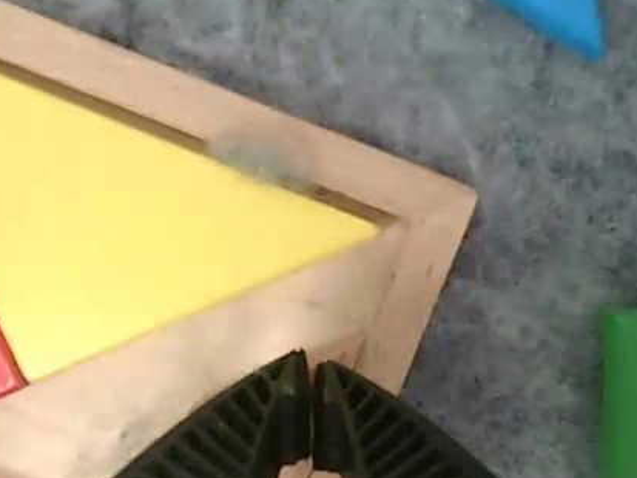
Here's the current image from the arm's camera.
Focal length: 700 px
The yellow triangle seen at <122, 219> is how far from the camera, in centimetres?
~12.6 cm.
The surface at <614, 142> is how far from the camera, in centimetres?
~12.6 cm.
Please report the distance between the lens and the surface at <96, 235>. (Unit: centimetres)
~12.7 cm.
I need the actual distance from the yellow triangle seen at <122, 219> to the surface at <321, 278>, not the on-screen one. (Unit: centimetres)
~3.7 cm.
Find the depth of the surface at <54, 159>. (Unit: centimetres)
~12.6 cm.
Say the depth of the surface at <74, 233>. (Unit: centimetres)
~12.7 cm.
does the surface at <321, 278> sit further than 30 cm away from the lens
(yes/no)
No.
